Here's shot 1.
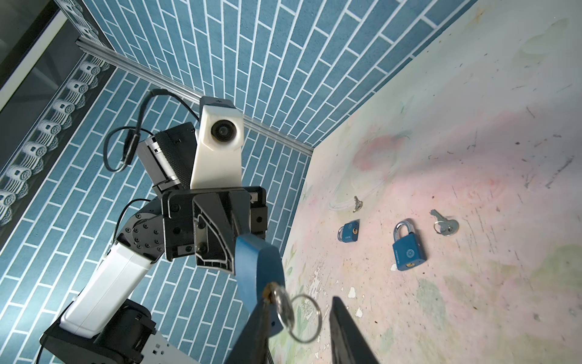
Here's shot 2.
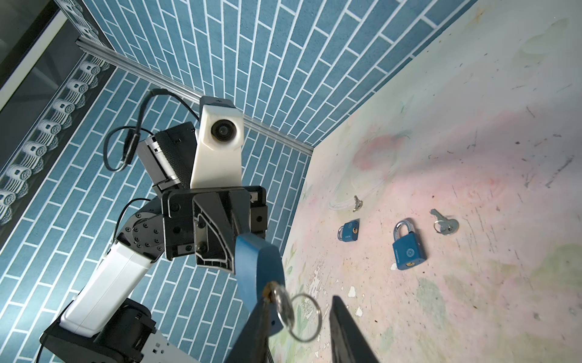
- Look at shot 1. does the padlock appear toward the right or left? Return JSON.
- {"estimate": "right"}
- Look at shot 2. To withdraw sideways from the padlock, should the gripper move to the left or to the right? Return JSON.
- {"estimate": "left"}
